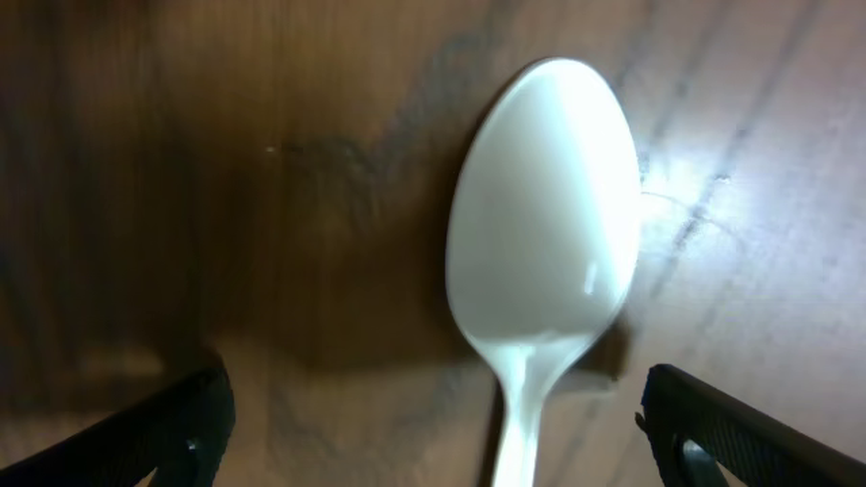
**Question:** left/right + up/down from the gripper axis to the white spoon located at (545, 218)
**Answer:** right 0.023 m and up 0.040 m

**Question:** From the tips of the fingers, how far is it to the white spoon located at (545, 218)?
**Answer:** approx. 0.046 m

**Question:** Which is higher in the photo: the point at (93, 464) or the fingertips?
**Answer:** the fingertips

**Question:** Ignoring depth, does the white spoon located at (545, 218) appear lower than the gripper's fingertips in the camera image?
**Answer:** no

